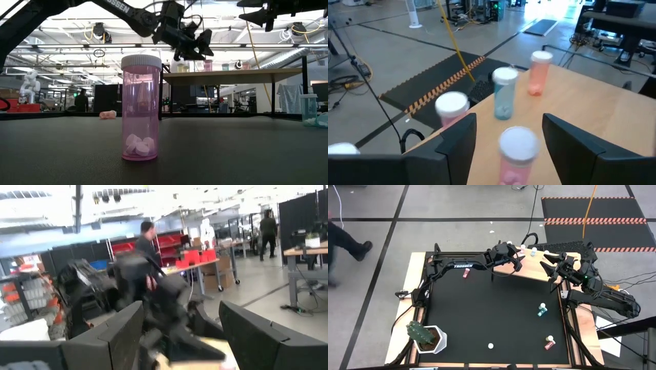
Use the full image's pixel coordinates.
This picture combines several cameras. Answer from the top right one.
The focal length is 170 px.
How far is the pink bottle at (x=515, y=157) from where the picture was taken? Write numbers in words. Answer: Ten centimetres.
